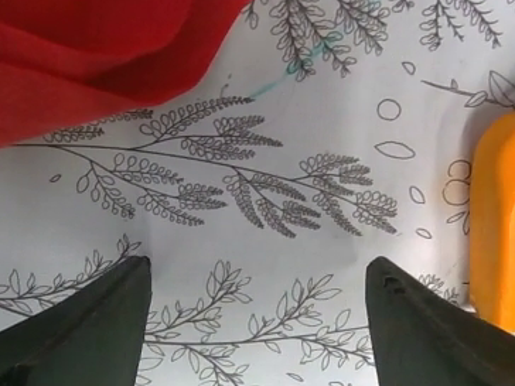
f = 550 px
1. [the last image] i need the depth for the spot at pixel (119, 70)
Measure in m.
Maybe 0.117 m.
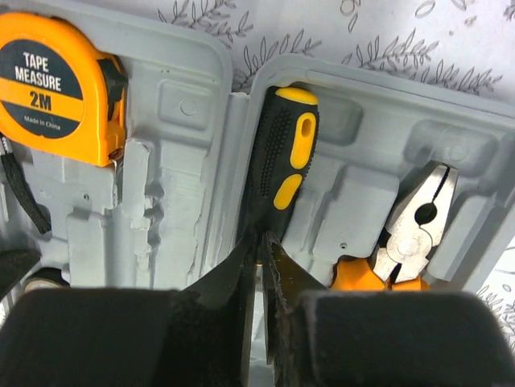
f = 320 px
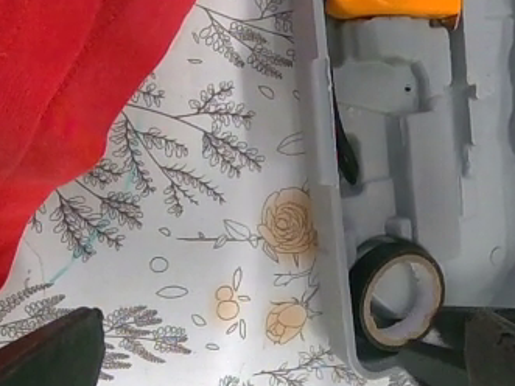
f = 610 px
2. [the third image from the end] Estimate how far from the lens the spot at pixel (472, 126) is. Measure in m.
The spot at pixel (472, 126) sits about 0.148 m away.
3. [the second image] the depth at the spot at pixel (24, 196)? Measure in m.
The camera is 0.172 m from the spot at pixel (24, 196).
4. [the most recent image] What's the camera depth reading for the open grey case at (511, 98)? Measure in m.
Roughly 0.267 m from the viewpoint.
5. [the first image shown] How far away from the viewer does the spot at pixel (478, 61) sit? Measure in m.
It's about 0.142 m away.
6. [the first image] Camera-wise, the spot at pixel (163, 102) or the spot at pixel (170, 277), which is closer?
The spot at pixel (163, 102) is nearer.
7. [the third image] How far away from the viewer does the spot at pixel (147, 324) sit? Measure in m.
Its depth is about 0.213 m.
